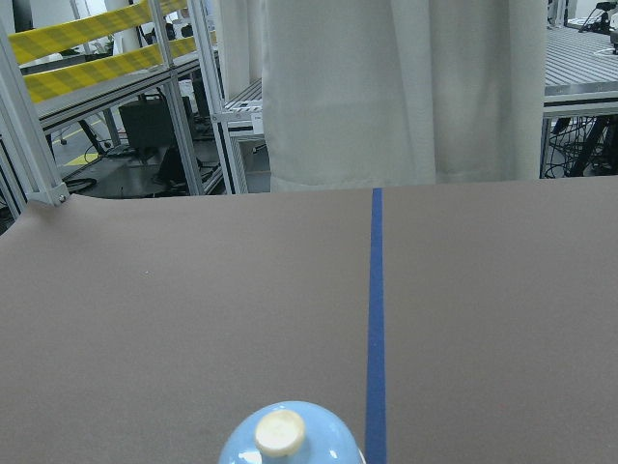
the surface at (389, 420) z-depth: 233 millimetres
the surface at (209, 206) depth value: 515 millimetres
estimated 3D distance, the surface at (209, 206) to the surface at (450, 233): 269 millimetres
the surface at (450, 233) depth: 399 millimetres
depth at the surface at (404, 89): 970 millimetres
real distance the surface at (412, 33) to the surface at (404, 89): 127 millimetres
